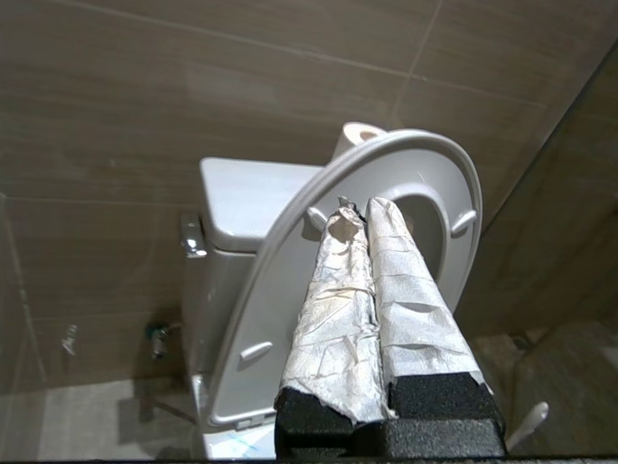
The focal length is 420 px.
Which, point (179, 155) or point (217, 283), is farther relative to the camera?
point (179, 155)

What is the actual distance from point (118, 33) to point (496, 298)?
3.753 ft

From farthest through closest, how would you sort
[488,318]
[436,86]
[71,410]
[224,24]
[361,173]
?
[488,318] > [71,410] > [436,86] > [224,24] > [361,173]

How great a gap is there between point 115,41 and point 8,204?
31.3cm

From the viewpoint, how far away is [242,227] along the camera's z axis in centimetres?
51.0

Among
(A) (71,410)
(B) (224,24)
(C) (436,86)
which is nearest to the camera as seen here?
(B) (224,24)

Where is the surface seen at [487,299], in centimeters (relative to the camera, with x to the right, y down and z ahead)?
(53.1, 20.1, 122.4)

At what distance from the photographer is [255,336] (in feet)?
1.787

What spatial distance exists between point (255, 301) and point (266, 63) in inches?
13.95

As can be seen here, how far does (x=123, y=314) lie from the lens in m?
0.902

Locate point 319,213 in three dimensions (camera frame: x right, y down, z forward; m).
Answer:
(0.012, -0.020, 0.460)

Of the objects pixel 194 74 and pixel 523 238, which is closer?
pixel 194 74

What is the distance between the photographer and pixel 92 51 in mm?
552

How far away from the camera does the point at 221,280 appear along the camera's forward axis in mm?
543

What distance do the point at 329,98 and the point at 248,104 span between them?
0.443 ft

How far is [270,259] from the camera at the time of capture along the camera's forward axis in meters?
0.491

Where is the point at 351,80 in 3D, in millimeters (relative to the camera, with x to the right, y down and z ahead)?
(70, -248, 690)

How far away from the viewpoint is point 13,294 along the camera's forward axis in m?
0.720

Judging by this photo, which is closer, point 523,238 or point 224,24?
point 224,24

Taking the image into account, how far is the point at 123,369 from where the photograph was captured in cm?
103.0

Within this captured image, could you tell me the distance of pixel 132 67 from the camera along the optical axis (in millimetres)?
579

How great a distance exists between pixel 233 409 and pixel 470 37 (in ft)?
2.296

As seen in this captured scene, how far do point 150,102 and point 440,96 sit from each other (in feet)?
1.612
